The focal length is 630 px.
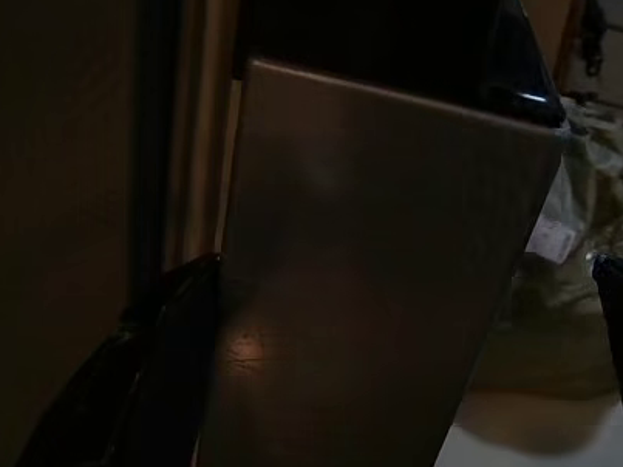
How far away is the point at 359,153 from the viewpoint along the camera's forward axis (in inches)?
3.50

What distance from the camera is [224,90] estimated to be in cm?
10.4

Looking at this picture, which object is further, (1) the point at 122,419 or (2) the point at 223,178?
(2) the point at 223,178

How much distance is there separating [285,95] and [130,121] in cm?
3.2

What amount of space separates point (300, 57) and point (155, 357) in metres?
0.044

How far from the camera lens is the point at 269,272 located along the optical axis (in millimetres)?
102

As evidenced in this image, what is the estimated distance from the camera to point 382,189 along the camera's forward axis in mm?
92

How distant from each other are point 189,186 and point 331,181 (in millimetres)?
32

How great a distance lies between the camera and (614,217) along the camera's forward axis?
102.1 centimetres

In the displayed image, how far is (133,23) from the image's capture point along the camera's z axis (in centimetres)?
9.8

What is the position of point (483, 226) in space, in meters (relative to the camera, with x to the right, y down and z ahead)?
(0.026, -0.001, 0.093)

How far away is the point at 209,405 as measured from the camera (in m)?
0.118

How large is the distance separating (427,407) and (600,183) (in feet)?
3.353

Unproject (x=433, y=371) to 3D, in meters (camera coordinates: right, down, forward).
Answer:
(0.022, 0.025, 0.111)

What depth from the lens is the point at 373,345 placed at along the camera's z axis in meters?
0.109

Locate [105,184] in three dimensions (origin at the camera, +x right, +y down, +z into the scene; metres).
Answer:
(-0.035, -0.009, 0.112)

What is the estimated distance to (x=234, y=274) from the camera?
0.102 m

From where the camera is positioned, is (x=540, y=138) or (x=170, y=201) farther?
(x=170, y=201)

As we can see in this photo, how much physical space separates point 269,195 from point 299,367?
0.115 ft

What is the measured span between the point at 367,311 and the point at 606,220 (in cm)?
104.1
